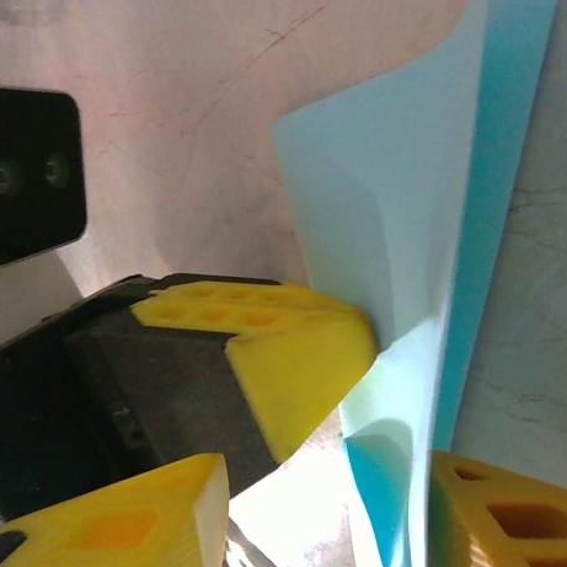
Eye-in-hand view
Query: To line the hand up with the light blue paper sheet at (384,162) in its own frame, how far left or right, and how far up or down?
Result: Move 15 millimeters right and 51 millimeters up.
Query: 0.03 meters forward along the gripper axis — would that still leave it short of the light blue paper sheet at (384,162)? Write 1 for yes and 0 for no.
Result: 1
